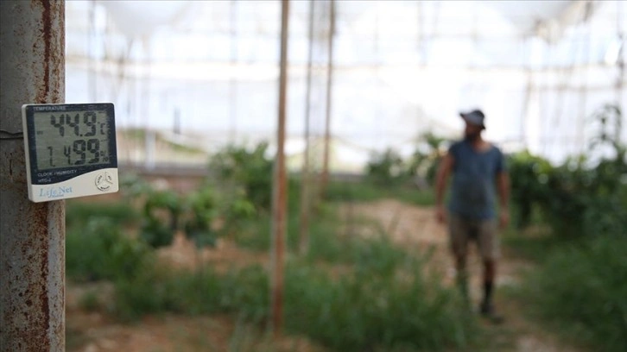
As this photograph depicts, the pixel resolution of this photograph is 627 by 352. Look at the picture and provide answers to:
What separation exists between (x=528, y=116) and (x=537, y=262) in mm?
8511

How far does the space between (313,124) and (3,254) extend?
29.1 feet

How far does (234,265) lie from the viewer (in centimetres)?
538

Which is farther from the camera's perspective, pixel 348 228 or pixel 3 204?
pixel 348 228

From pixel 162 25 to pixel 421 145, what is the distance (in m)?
5.55

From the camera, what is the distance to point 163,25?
46.5 feet

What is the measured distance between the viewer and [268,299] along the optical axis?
187 inches

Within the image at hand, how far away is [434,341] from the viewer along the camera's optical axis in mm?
4254

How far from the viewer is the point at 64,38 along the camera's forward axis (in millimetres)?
1440

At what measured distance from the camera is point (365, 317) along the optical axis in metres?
4.30

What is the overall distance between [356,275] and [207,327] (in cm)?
99

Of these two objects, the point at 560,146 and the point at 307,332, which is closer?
the point at 307,332

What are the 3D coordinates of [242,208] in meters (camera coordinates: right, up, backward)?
(-0.50, -0.23, -5.09)

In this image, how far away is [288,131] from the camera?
1563cm

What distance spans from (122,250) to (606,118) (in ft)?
13.7

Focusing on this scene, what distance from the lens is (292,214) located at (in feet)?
26.2

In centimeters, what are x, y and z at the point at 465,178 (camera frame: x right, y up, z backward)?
(106, -2, -501)

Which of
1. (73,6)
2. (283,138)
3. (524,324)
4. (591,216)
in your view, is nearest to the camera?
(283,138)

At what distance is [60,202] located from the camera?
144 centimetres

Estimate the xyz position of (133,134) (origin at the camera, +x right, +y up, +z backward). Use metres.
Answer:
(-3.71, 0.86, -14.82)

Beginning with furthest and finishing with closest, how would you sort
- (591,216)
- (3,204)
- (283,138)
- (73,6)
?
(73,6)
(591,216)
(283,138)
(3,204)

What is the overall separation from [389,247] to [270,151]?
25.1 feet

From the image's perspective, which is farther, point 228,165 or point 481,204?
point 228,165
